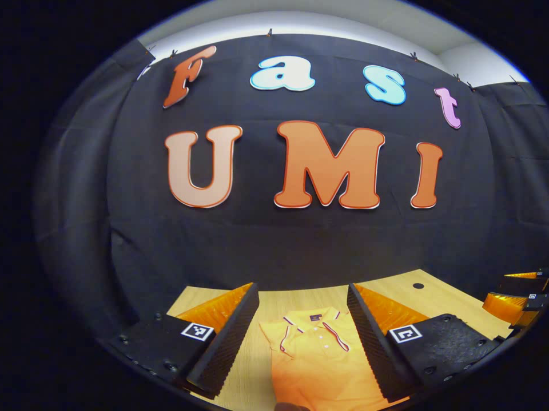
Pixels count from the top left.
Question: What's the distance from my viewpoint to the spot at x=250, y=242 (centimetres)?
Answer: About 62.7 centimeters.

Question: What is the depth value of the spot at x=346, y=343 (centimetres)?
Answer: About 32.8 centimeters.

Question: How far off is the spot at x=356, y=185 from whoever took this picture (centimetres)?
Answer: About 58.2 centimeters.

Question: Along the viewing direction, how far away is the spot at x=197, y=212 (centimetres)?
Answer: About 61.2 centimeters.

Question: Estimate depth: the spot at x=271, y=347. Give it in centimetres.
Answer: About 35.3 centimeters.

